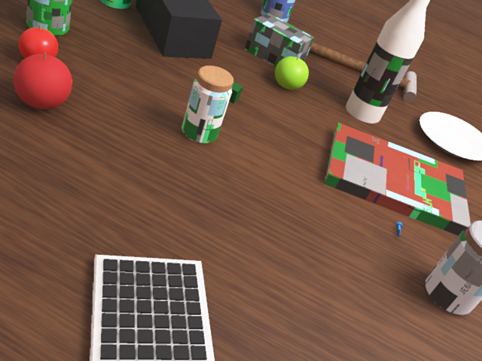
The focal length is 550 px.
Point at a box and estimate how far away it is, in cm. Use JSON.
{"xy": [277, 40], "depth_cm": 115.0}
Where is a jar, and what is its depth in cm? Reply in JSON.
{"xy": [207, 104], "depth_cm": 84.8}
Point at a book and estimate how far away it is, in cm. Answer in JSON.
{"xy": [398, 179], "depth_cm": 94.6}
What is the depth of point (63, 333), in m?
0.585
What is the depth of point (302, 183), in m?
0.899
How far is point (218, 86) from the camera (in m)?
0.831
